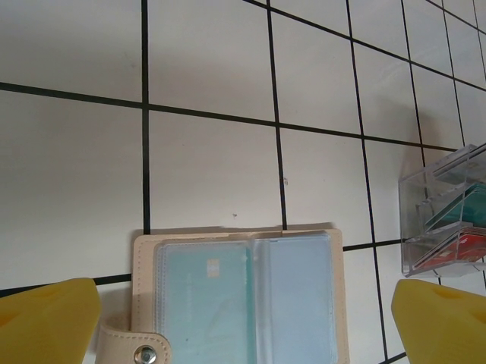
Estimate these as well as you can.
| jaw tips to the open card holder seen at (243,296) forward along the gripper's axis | 3 inches |
